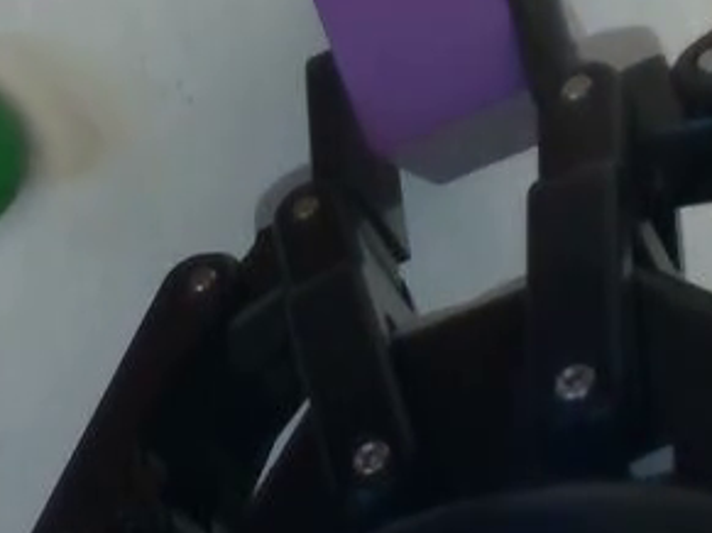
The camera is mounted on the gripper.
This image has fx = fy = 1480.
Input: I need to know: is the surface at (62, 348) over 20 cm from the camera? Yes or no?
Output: yes
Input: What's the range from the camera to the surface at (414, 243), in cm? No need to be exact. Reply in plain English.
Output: Close to 40 cm.
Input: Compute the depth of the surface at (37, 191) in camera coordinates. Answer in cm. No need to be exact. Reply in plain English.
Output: 39 cm.
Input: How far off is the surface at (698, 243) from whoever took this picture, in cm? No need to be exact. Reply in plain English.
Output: 40 cm, roughly.
